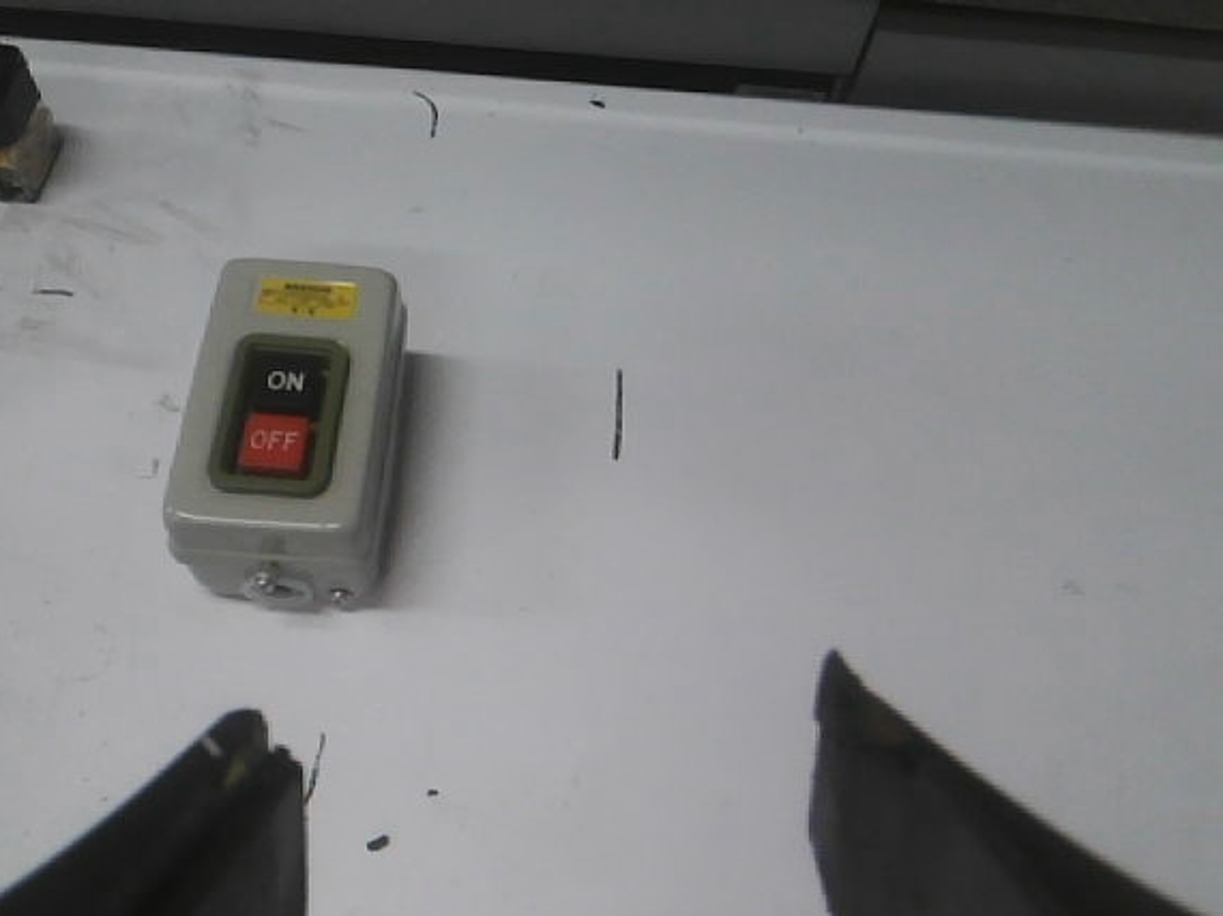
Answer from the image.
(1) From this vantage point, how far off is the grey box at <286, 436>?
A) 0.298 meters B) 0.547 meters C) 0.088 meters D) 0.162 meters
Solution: A)
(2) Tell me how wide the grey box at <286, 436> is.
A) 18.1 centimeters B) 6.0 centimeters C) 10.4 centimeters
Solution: B)
